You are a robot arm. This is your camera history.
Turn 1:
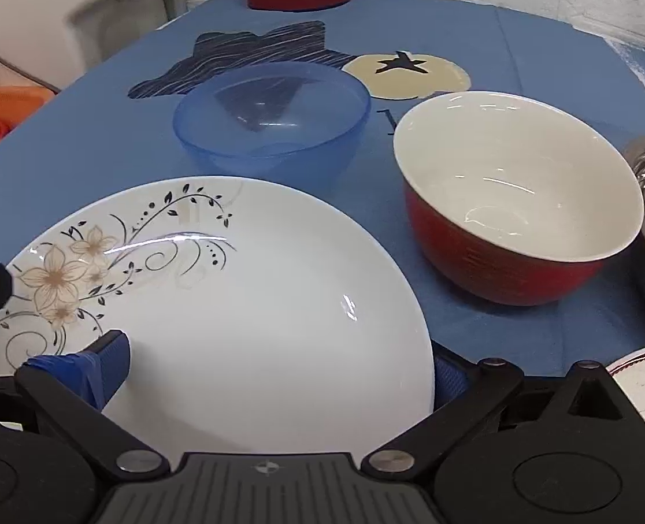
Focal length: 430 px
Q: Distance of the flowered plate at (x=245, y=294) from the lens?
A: 155 mm, roughly.
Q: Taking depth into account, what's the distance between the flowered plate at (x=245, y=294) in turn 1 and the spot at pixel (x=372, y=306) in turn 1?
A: 48 mm
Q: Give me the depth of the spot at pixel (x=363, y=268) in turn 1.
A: About 141 mm.
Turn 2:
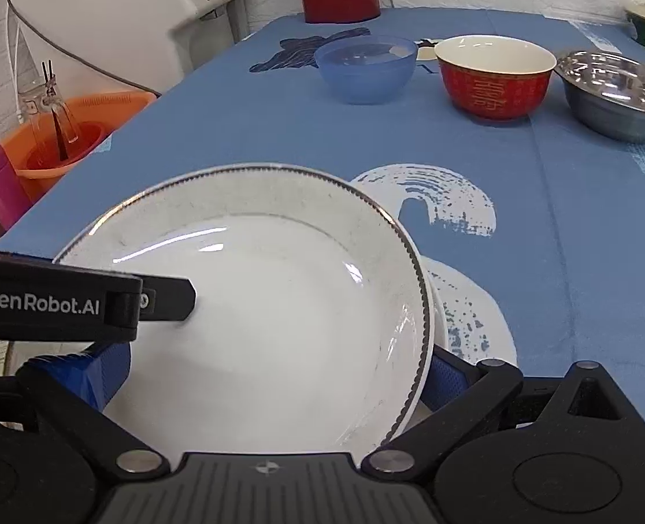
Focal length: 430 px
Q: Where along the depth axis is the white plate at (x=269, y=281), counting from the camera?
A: Depth: 165 mm.
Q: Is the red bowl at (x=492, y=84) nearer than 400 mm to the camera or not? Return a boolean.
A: true
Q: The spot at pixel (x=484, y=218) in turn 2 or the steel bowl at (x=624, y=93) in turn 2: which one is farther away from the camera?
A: It would be the steel bowl at (x=624, y=93) in turn 2.
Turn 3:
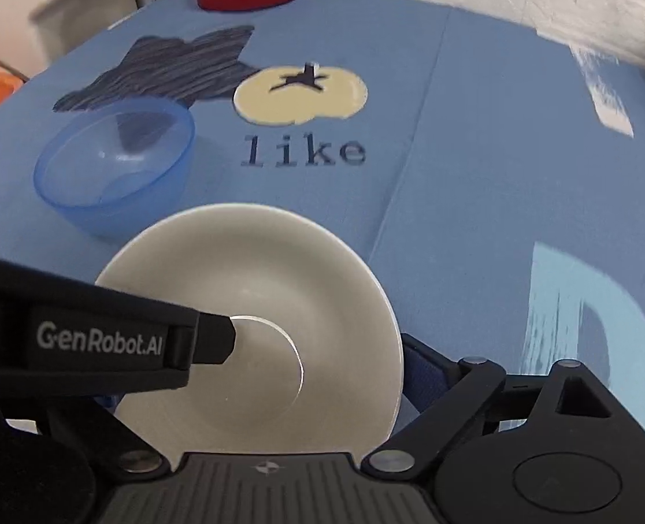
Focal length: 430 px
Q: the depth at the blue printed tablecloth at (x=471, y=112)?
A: I'd estimate 309 mm.
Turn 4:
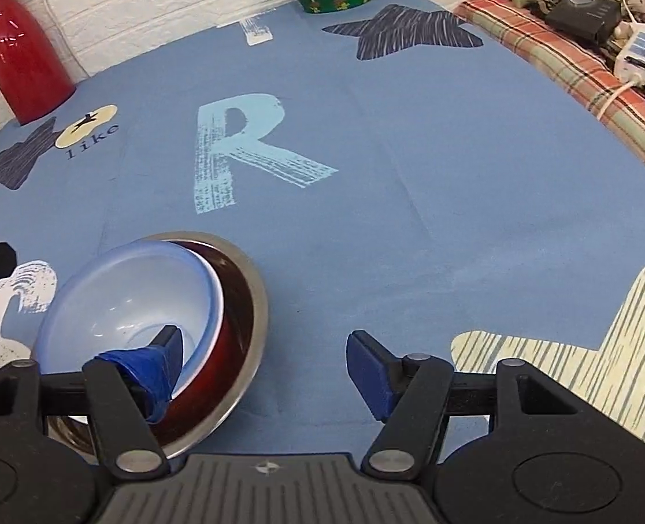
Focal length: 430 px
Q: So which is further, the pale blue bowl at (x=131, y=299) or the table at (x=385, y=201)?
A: It's the table.
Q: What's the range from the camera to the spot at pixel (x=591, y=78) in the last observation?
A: Estimated at 480 mm.
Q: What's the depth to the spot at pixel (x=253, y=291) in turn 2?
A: Around 164 mm.
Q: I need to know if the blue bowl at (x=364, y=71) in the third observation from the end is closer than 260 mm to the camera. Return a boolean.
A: false
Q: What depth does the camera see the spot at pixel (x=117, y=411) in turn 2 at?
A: I'd say 132 mm.
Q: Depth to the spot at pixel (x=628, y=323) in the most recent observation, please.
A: Looks like 193 mm.
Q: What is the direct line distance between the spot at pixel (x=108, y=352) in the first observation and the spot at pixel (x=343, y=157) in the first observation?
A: ~134 mm
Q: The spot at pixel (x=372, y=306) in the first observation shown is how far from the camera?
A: Roughly 137 mm.
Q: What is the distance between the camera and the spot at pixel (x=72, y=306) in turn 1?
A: Estimated at 144 mm.
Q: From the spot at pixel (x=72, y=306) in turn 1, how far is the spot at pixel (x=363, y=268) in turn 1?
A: I get 110 mm.
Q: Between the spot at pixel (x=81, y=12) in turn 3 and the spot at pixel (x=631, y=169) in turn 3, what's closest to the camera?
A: The nearer one is the spot at pixel (x=631, y=169) in turn 3.
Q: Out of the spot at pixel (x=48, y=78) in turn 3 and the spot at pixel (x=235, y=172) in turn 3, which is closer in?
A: That's the spot at pixel (x=235, y=172) in turn 3.
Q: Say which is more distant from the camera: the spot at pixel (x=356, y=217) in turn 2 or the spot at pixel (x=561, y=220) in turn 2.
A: The more distant is the spot at pixel (x=561, y=220) in turn 2.
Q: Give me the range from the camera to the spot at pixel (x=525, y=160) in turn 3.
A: It's about 277 mm away.
